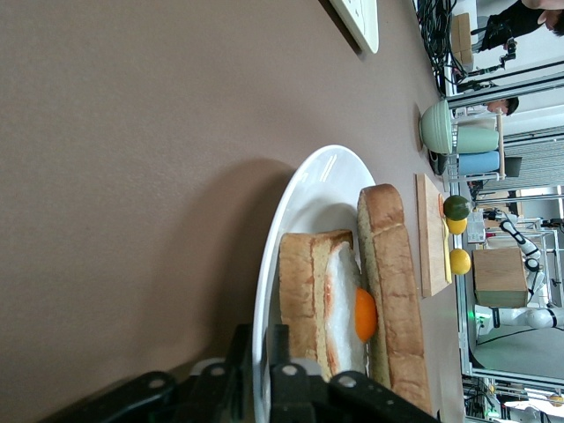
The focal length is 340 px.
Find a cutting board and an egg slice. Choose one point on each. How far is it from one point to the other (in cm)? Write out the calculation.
Cutting board: pixel (432, 238), depth ≈ 70.3 cm
Egg slice: pixel (349, 306), depth ≈ 20.1 cm
Difference in the image plane ≈ 26.6 cm
Depth difference = 70.3 - 20.1 = 50.2 cm
Distance = sqrt(difference in the image plane^2 + depth difference^2) = sqrt(26.6^2 + 50.2^2) = 56.8 cm
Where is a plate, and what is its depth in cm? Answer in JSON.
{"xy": [320, 198], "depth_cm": 23.3}
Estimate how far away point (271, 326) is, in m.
0.171
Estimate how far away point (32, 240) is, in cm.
9.8
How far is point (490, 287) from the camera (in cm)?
257.2
